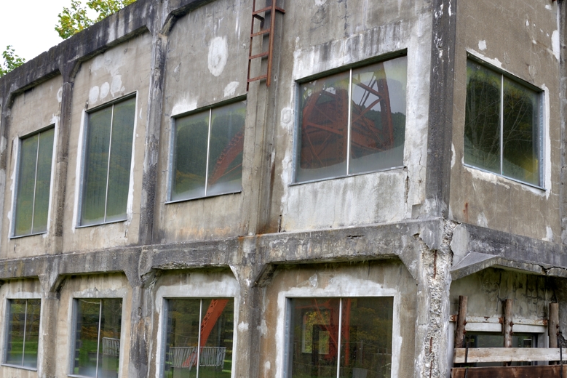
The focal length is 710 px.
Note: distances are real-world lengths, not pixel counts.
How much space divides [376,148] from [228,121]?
3.03m

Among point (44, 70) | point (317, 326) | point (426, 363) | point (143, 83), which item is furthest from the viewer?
point (44, 70)

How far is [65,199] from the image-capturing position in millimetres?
14236

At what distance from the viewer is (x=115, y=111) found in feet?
43.7

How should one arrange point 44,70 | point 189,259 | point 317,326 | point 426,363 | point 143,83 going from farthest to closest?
point 44,70, point 143,83, point 189,259, point 317,326, point 426,363

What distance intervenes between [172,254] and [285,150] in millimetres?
2691

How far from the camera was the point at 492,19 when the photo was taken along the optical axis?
8.65m

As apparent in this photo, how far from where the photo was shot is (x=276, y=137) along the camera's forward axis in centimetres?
977

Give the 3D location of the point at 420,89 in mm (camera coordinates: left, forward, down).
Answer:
(-1563, 8125, -1140)

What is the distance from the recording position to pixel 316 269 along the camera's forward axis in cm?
892

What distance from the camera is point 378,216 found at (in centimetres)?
827

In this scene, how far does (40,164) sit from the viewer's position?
15488mm

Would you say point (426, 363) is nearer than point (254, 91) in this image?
Yes

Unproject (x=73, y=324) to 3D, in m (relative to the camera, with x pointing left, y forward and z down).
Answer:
(3.89, 13.44, 2.53)

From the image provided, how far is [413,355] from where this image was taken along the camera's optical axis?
7.57m

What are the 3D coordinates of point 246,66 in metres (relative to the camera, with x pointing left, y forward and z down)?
(0.53, 10.56, -1.77)

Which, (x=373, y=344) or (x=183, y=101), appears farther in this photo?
(x=183, y=101)

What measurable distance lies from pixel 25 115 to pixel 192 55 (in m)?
6.30

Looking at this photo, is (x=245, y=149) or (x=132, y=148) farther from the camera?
(x=132, y=148)

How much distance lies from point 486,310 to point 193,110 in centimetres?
562

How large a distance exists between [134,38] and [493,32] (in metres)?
6.88

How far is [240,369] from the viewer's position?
9.45 metres

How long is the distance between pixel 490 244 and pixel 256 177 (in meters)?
3.41
